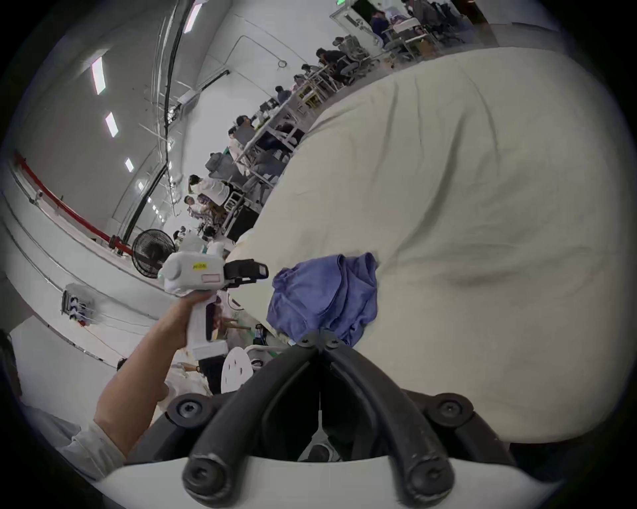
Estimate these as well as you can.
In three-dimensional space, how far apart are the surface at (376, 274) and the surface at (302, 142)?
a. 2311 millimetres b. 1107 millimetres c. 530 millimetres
b
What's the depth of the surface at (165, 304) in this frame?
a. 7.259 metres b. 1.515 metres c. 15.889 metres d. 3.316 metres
b
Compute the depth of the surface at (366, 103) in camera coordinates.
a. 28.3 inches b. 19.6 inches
a
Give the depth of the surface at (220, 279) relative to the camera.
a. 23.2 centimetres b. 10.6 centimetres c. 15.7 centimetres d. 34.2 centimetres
d
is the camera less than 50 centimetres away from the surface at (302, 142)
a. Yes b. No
b
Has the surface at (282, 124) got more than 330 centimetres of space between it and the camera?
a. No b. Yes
a
